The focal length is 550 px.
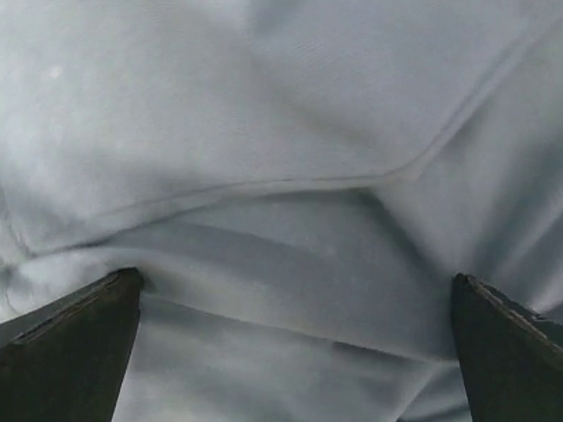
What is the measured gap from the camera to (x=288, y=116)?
14.2cm

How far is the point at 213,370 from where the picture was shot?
0.176m

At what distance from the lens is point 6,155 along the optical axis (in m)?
0.148

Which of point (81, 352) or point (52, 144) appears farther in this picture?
point (52, 144)

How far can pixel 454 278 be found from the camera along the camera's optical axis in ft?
0.472

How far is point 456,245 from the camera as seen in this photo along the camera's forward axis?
0.512ft

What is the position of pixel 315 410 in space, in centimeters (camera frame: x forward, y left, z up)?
(18.0, -1.1, -6.6)

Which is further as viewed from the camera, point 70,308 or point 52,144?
point 52,144

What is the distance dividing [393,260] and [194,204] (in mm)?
59

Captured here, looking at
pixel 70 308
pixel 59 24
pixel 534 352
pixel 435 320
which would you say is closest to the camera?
pixel 534 352

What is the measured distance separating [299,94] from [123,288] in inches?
2.61

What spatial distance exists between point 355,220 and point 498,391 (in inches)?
2.49

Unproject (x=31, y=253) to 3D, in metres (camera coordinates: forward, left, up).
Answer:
(0.156, 0.070, -0.012)

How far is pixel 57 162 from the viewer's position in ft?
0.484

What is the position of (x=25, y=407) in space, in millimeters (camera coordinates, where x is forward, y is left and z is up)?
(95, 44, -34)

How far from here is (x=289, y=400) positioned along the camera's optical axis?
0.179 m

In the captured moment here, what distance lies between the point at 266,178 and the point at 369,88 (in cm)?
3.6

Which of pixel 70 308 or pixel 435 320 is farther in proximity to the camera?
pixel 435 320

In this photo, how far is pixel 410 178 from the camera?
0.481 ft

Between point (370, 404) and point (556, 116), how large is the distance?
0.346ft

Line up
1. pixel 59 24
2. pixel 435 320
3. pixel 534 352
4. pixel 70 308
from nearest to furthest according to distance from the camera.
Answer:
1. pixel 534 352
2. pixel 70 308
3. pixel 59 24
4. pixel 435 320

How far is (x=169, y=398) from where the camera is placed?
0.177 metres
